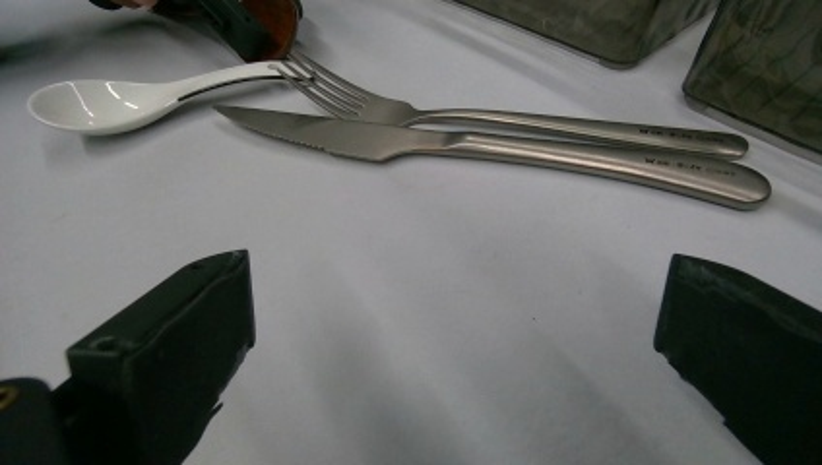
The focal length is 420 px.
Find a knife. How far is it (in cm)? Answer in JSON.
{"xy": [712, 179], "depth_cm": 14.3}
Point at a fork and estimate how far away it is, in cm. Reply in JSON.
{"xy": [346, 101], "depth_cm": 20.1}
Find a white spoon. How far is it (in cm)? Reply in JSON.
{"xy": [86, 107], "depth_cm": 20.9}
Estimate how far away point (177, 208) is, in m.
0.176
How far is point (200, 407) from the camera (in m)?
0.066
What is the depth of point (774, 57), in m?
0.144
